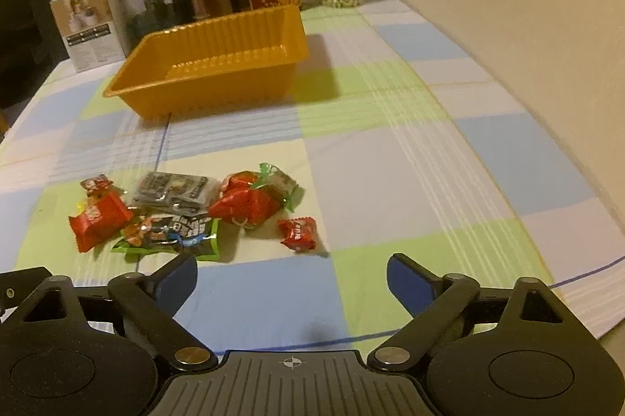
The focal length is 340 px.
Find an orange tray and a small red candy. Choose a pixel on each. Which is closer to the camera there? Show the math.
Orange tray: at (202, 57), depth ≈ 54.4 cm
Small red candy: at (298, 231), depth ≈ 26.1 cm
Compare the depths: 26.1 < 54.4
Closer: small red candy
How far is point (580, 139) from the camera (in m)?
0.275
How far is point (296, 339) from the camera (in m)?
0.218
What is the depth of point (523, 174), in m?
0.291
